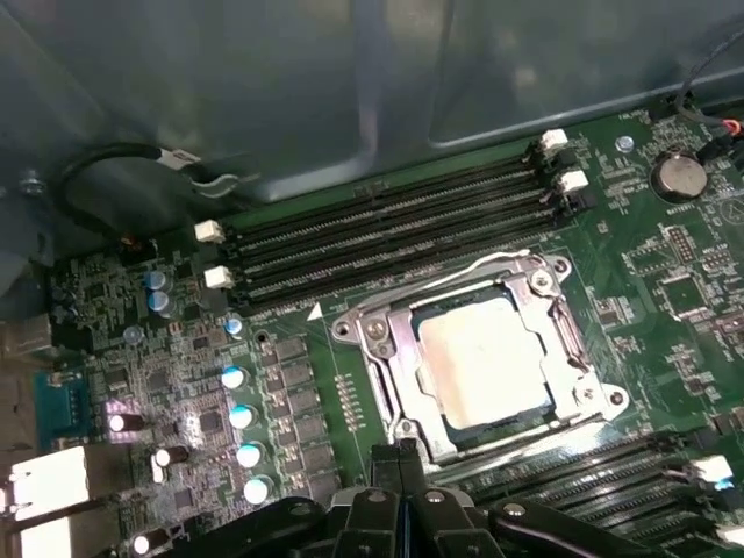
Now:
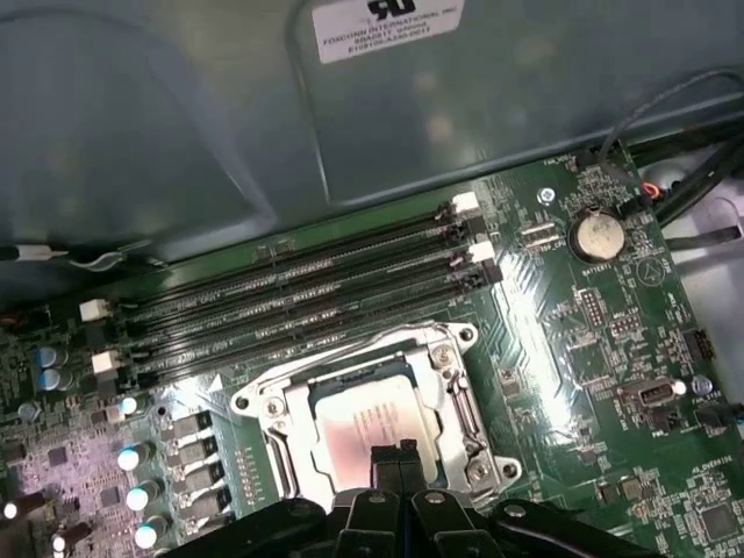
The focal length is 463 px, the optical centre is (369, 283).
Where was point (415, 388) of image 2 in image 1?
[516, 312]
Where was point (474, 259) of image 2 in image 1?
[568, 188]
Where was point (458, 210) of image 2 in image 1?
[549, 146]
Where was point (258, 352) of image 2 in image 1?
[358, 281]
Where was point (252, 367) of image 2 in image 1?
[352, 296]
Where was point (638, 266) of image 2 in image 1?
[721, 206]
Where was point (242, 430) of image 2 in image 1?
[342, 356]
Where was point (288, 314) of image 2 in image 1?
[387, 245]
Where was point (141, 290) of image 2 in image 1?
[247, 222]
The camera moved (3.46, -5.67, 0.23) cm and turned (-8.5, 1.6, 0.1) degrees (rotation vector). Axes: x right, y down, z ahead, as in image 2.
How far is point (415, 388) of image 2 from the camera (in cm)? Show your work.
Same point in image 1: (516, 312)
Lens distortion: small
With the camera's turn undone = (516, 312) rotated by (8.5, -1.6, -0.1) degrees = (502, 243)
Parallax in y = 243 - 388 = -145 px
Pixels from centre = 243 - 283 = -40 px
Depth = (focal length * move down - pixels from centre * move ahead) / parallax = (463 * (-5.67) - (-40) * 0.23) / (-145) = (-2625.21 - (-9.2)) / (-145) = -2616.01 / (-145) = 18.0 cm
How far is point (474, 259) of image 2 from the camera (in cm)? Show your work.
Same point in image 1: (568, 188)
Lens distortion: small
With the camera's turn undone = (568, 188) rotated by (8.5, -1.6, -0.1) degrees = (561, 115)
Parallax in y = 115 - 259 = -144 px
Pixels from centre = 115 - 283 = -168 px
Depth = (focal length * move down - pixels from centre * move ahead) / parallax = (463 * (-5.67) - (-168) * 0.23) / (-144) = (-2625.21 - (-38.64)) / (-144) = -2586.57 / (-144) = 18.0 cm
